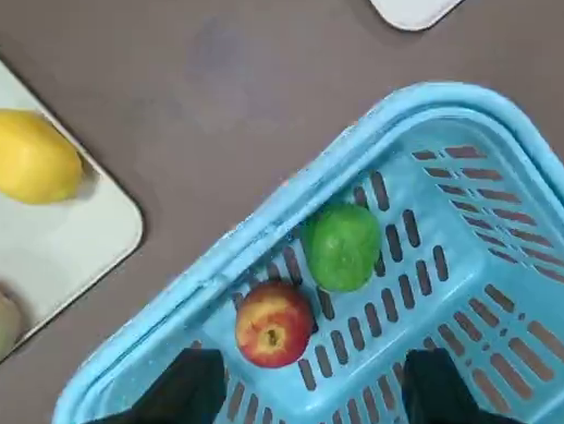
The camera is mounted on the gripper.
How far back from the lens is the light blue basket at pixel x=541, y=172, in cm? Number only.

22.6

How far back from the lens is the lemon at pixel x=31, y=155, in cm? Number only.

31.1

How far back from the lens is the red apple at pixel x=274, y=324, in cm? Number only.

35.0

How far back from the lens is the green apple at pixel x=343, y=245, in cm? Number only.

33.2

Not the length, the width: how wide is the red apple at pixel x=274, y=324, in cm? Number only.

6.5

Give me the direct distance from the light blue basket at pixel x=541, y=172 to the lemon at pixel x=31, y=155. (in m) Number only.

0.351

